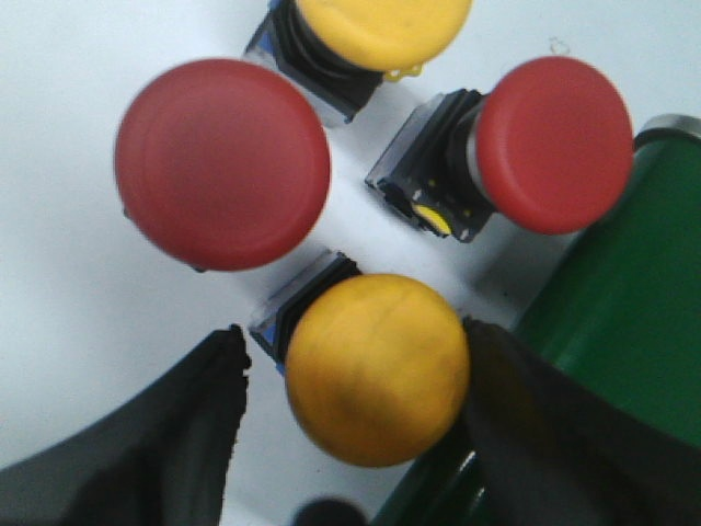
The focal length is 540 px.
[request] How far should the jaws open to grab the yellow button seen at x=378, y=367 (cm)?
[reply] About 3.8 cm
[request] Need the closer of the green belt and the large red button seen at x=222, y=166 to the camera.
[reply] The large red button
